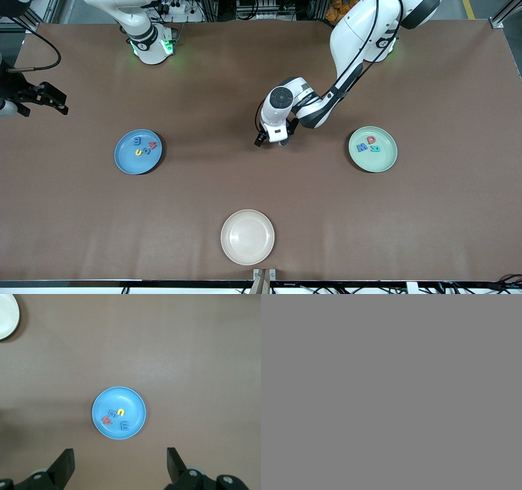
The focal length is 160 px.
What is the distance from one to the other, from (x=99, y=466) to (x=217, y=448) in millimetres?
480

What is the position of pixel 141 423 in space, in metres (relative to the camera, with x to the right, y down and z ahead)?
(0.037, 0.114, 0.591)

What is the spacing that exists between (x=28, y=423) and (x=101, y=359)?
369 mm

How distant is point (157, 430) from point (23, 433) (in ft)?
1.678

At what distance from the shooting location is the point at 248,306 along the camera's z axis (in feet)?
1.966

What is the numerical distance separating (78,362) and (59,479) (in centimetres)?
52.3

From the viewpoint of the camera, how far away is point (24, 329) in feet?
1.874

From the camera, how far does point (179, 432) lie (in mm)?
619

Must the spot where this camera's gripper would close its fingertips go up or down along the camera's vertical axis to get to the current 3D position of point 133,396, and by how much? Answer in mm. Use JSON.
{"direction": "up", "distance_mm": 48}

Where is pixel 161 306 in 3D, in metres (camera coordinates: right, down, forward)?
(0.114, -0.324, 0.587)

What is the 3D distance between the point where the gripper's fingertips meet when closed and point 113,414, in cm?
44.0

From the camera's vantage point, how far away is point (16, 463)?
1.979 feet

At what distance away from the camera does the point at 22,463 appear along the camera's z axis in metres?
0.605

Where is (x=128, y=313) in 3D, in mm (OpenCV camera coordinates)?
(-10, -296, 583)

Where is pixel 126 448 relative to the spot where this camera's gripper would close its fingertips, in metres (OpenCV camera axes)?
(-0.007, 0.157, 0.452)

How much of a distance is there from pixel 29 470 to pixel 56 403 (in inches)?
11.36

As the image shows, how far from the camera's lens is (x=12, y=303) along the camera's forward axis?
1.809ft

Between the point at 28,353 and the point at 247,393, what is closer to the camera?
the point at 28,353

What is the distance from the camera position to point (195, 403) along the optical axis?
0.615 m

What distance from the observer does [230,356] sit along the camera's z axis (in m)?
0.608

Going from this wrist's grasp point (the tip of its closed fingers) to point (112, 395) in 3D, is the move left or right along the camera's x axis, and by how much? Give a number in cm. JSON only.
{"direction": "left", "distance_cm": 6.0}

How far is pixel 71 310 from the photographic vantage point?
57.4 centimetres

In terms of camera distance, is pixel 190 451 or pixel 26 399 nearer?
pixel 26 399

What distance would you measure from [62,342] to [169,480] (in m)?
0.679
